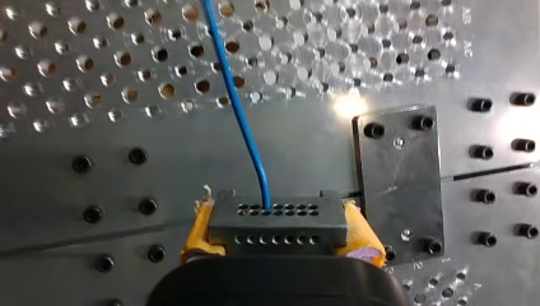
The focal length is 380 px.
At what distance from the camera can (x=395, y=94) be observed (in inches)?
9.25

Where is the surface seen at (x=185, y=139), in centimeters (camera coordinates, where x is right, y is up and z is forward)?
(-5.0, 1.4, 22.3)

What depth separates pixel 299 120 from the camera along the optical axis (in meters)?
0.23

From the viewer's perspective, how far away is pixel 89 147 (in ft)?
0.71

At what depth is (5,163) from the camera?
0.21 metres

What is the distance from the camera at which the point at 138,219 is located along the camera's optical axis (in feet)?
0.74

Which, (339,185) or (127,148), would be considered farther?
(339,185)

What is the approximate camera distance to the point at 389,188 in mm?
240

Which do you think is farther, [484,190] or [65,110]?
[484,190]

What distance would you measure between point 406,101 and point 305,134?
6.7 cm

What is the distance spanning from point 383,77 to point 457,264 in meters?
0.14

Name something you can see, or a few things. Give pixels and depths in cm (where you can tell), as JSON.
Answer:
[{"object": "black bolted plate", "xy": [397, 179], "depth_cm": 23.9}, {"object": "cable", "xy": [234, 96]}, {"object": "black connector block", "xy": [278, 212]}]

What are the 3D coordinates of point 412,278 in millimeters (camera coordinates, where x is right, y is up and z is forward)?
(94, -77, 257)

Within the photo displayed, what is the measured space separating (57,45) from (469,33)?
23.7 cm

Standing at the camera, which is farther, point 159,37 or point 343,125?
point 343,125

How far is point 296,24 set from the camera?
0.723 ft

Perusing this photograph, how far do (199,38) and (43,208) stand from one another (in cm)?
13.0

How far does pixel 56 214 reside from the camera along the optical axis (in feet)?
0.72
